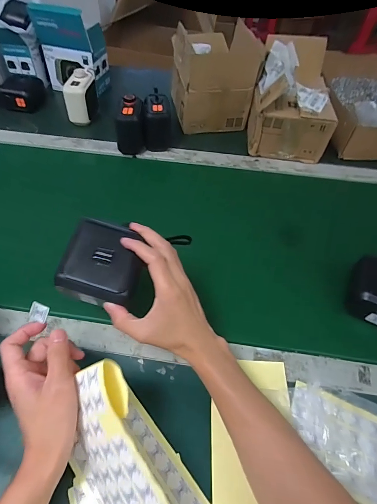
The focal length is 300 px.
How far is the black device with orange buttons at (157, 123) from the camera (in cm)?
67.8
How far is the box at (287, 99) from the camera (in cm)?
67.1
